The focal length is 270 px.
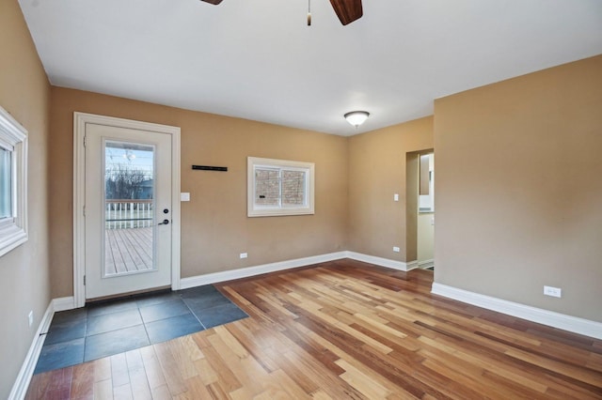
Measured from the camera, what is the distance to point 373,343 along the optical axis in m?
2.51

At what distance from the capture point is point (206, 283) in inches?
166

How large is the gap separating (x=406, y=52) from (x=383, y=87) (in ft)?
2.67

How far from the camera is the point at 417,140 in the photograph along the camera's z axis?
4672 mm

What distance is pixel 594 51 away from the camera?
8.36 feet

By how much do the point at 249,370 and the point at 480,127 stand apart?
3.62 m

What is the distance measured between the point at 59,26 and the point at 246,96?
1.87m

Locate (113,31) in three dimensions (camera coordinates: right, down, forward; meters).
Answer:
(-1.52, -1.37, 2.23)

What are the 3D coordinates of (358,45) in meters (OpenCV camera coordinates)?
(0.51, -1.37, 2.43)

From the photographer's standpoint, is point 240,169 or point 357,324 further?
point 240,169

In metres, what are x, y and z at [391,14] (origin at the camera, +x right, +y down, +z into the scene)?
(0.67, -1.37, 2.02)

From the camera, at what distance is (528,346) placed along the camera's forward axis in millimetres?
2477

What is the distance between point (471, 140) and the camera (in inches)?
135

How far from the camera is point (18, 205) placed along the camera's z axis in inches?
79.2

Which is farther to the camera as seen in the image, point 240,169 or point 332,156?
point 332,156

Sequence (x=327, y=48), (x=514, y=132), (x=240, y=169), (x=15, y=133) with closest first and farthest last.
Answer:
(x=15, y=133) < (x=327, y=48) < (x=514, y=132) < (x=240, y=169)

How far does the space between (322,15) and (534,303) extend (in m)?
3.56

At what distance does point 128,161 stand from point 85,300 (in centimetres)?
180

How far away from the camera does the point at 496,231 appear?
324 centimetres

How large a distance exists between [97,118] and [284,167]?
283 cm

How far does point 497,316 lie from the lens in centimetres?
307

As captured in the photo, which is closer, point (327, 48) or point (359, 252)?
point (327, 48)

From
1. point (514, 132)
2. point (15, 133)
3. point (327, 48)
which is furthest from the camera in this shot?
point (514, 132)
